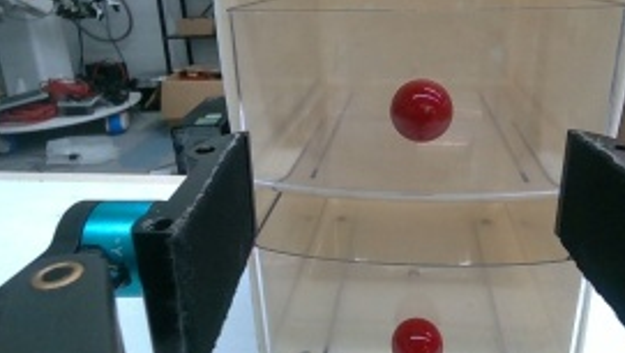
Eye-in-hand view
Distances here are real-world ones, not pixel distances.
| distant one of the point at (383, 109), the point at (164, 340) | The point at (383, 109). |
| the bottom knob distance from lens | 16 cm. |
